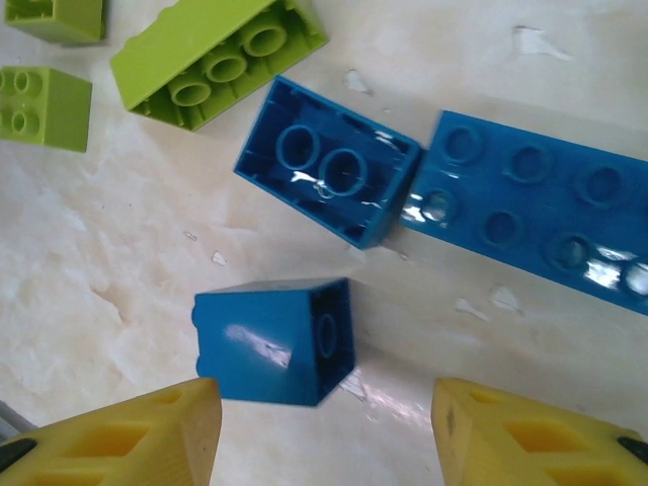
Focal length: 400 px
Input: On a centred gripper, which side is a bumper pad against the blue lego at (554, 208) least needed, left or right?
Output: left
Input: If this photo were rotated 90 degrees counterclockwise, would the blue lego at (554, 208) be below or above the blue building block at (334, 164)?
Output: above
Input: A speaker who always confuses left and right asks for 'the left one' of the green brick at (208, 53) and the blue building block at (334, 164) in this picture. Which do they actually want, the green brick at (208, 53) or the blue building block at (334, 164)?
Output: the blue building block
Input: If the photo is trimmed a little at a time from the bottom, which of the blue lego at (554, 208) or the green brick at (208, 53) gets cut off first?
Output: the blue lego
